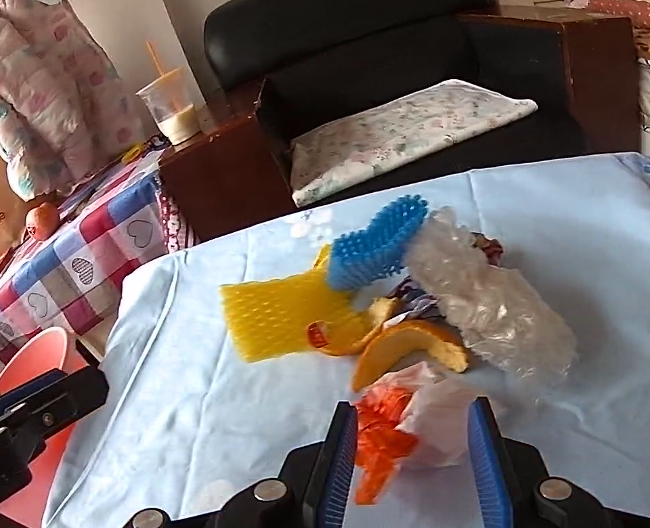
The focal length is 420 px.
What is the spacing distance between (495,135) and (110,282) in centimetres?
77.8

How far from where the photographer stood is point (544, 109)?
0.691m

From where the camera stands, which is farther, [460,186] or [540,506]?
[460,186]

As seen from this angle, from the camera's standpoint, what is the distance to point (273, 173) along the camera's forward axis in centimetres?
66.5

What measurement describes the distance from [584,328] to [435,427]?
0.112m

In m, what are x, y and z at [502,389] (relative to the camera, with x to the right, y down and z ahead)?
(0.090, 0.064, 0.193)

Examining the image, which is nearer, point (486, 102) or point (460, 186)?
point (460, 186)

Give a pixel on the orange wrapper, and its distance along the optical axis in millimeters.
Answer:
[385, 440], 161 millimeters

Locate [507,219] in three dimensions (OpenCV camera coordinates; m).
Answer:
(0.136, -0.036, 0.293)

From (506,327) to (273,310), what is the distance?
132 millimetres

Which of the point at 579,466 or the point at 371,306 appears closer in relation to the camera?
the point at 579,466

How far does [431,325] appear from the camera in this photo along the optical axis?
21.0 cm

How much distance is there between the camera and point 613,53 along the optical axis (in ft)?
1.948

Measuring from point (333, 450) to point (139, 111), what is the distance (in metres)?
1.213

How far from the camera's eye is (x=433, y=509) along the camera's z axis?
0.160m

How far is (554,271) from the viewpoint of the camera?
0.239 m

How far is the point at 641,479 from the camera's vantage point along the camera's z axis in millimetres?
123

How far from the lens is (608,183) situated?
0.262 metres
